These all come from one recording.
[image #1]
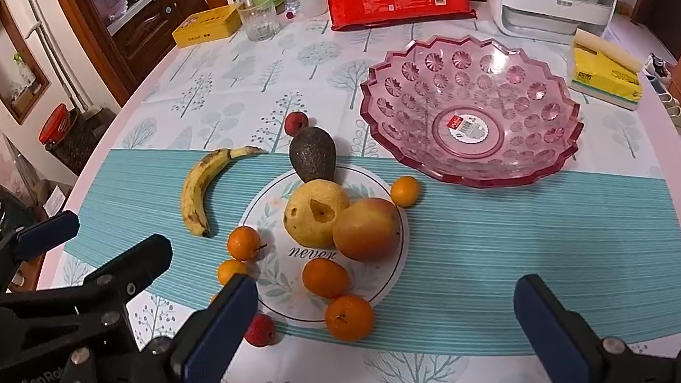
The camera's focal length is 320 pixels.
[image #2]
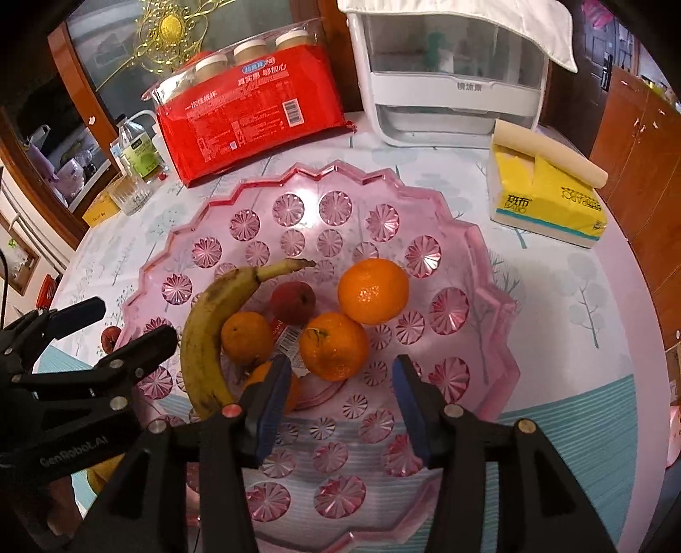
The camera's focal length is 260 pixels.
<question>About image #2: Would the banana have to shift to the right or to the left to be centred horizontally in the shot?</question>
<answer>Right.</answer>
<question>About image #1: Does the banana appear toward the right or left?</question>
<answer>Left.</answer>
